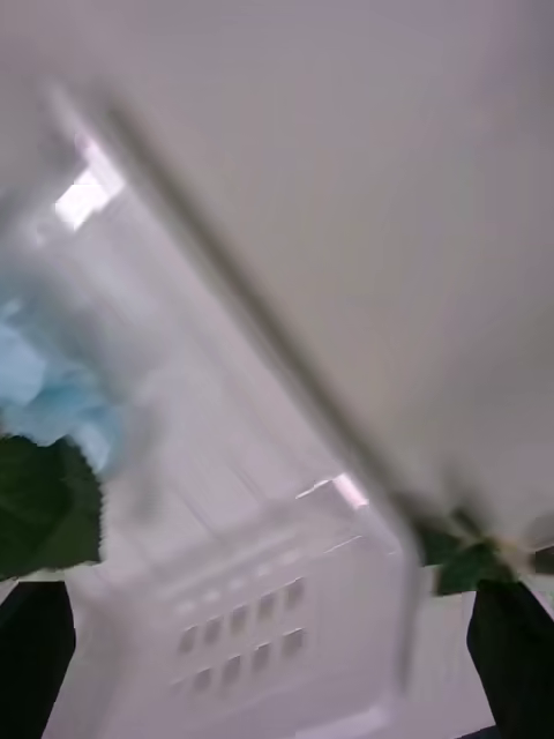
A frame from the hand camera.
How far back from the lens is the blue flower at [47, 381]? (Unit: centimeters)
24cm
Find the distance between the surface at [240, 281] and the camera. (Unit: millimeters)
276mm
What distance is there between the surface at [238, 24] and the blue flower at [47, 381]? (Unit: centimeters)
21cm
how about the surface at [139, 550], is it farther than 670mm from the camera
No
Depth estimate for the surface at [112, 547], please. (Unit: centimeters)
35cm
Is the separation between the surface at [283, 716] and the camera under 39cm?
Yes
